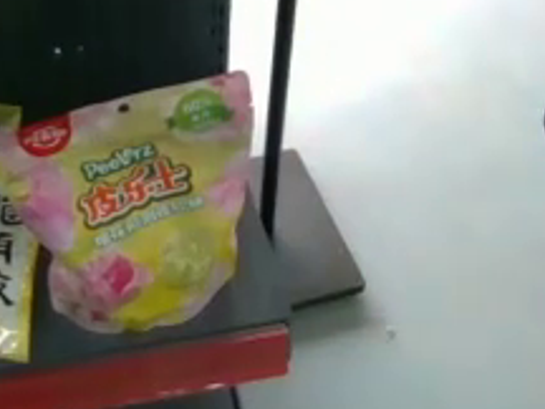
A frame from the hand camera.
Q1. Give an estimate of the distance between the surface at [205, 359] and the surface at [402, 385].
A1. They're about 68 cm apart.

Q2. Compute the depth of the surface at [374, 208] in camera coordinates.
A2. Estimated at 148 cm.

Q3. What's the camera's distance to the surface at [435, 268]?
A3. Around 141 cm.

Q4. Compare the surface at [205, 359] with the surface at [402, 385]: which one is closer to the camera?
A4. That's the surface at [205, 359].

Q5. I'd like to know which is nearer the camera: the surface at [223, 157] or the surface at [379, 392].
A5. The surface at [223, 157] is the nearer one.

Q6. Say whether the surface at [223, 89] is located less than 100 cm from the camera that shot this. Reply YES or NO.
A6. YES.

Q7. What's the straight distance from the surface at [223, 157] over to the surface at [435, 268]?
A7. It comes to 90 cm.

